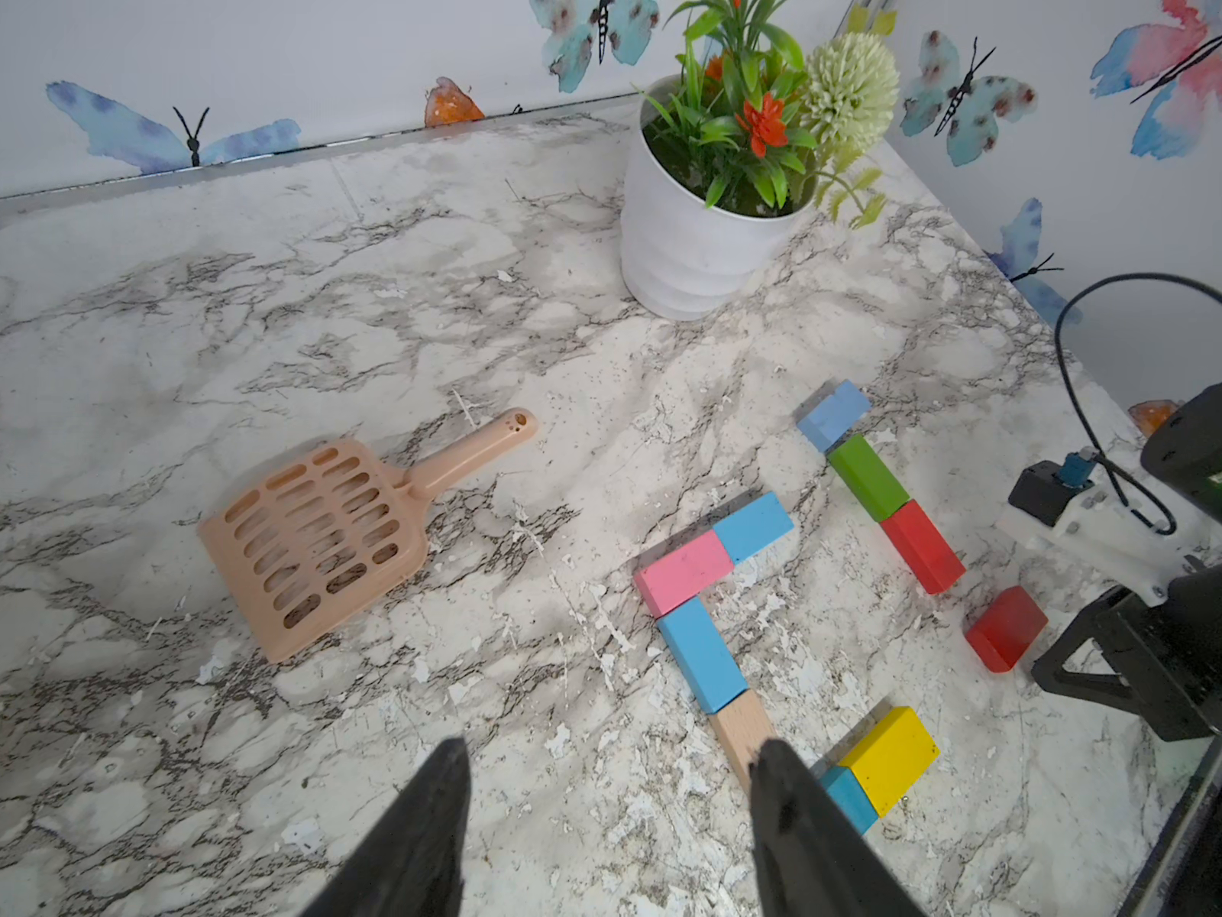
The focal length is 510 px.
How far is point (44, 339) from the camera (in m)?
0.301
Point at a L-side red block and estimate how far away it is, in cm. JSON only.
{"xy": [1011, 622], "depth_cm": 37.2}
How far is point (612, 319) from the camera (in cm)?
41.0
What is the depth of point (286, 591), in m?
0.271
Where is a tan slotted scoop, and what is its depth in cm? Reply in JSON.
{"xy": [319, 539], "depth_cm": 27.6}
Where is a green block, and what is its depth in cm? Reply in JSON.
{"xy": [854, 460], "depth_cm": 39.4}
